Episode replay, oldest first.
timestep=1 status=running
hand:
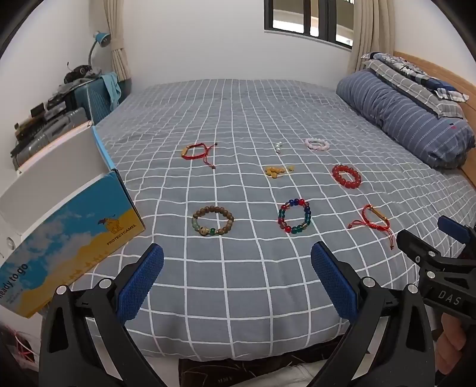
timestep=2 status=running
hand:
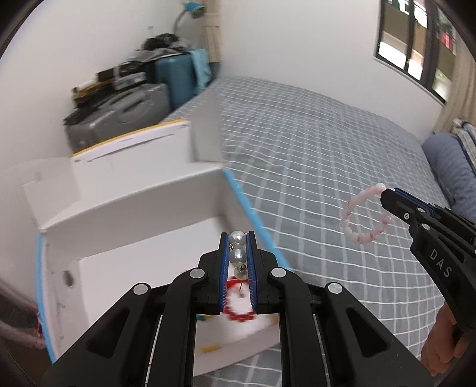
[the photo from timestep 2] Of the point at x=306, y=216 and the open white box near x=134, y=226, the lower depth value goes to the open white box near x=134, y=226.
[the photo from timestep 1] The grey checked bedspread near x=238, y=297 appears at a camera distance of 7.3 inches.
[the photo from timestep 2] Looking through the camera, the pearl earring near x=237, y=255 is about 4.4 inches away.
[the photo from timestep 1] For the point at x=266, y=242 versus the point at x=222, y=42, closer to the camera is the point at x=266, y=242.
